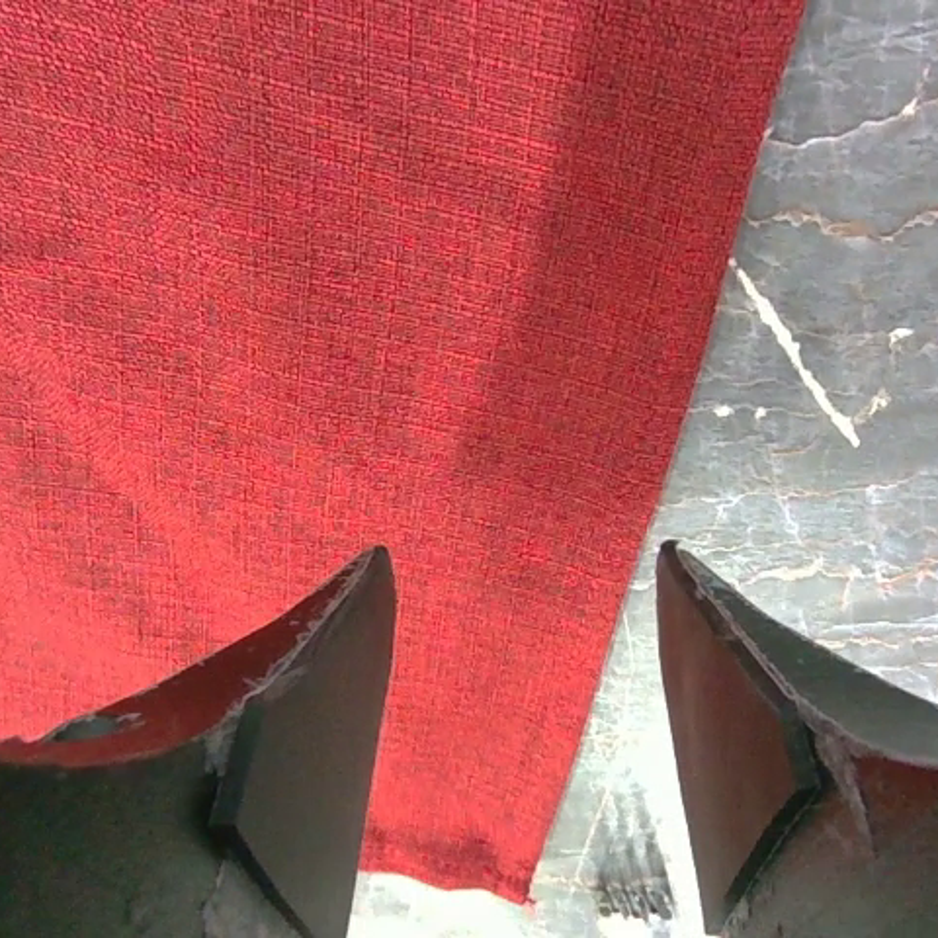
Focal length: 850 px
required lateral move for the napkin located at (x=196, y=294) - Left.
